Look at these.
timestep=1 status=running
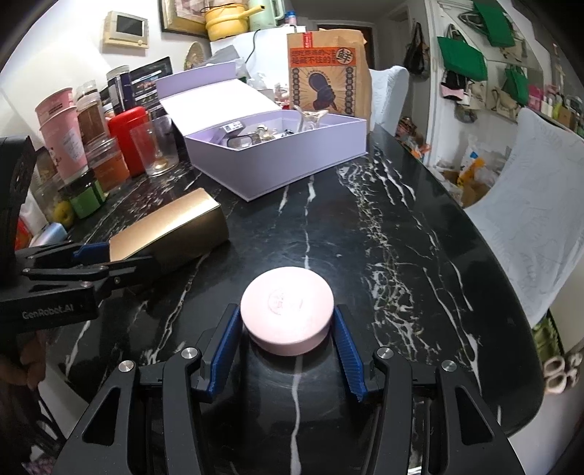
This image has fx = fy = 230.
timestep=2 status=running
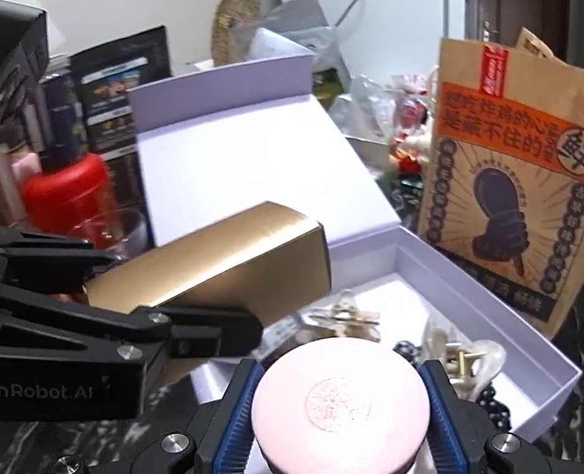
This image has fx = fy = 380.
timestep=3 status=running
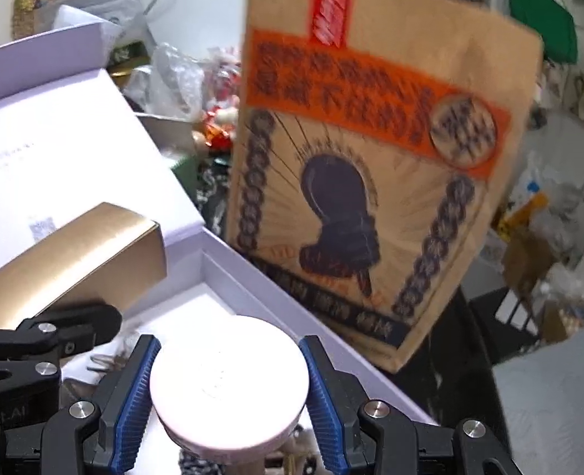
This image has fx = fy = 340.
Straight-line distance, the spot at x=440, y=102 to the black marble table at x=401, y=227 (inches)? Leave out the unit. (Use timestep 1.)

79.2

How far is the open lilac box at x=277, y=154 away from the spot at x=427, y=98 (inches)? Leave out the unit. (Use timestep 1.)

87.3

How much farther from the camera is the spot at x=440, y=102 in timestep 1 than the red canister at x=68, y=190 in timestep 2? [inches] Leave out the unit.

36.5

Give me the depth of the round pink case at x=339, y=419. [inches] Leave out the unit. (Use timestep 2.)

3.6

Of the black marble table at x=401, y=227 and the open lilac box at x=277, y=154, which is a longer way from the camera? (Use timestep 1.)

open lilac box

